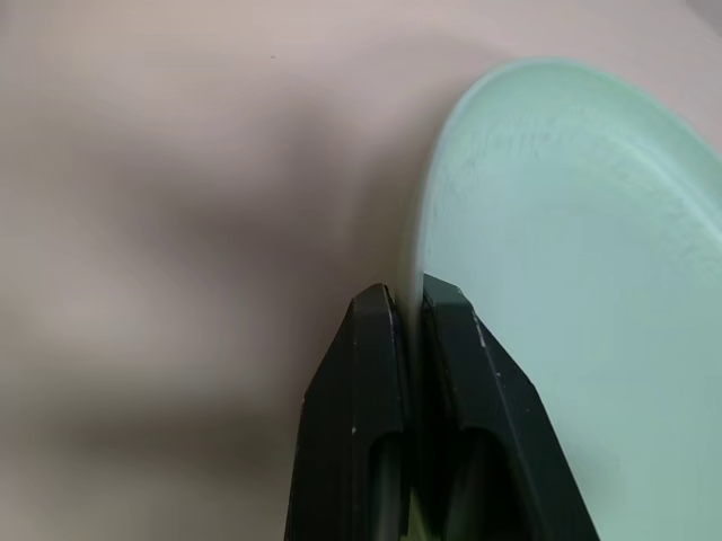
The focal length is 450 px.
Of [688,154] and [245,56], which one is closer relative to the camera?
[245,56]

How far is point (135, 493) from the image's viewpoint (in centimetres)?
8.2

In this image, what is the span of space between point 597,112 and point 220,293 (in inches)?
5.87

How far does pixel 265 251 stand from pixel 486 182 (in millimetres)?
69

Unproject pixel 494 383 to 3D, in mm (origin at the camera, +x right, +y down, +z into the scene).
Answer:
(20, 17, 65)

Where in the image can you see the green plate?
(564, 281)

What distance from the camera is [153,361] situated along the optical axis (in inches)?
3.66

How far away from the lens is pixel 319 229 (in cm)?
11.9

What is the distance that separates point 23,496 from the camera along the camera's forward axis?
0.250 feet

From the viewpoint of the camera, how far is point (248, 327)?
103 mm

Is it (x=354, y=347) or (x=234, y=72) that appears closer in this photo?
(x=354, y=347)

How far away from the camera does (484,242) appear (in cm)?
12.5

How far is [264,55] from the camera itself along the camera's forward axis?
0.132 metres

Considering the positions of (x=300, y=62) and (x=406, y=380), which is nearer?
(x=406, y=380)

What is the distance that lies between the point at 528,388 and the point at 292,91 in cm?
10.6

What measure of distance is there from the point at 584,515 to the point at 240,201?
95mm

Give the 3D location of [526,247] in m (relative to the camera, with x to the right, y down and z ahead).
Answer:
(0.052, -0.007, 0.135)

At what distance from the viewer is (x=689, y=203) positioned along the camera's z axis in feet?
0.603
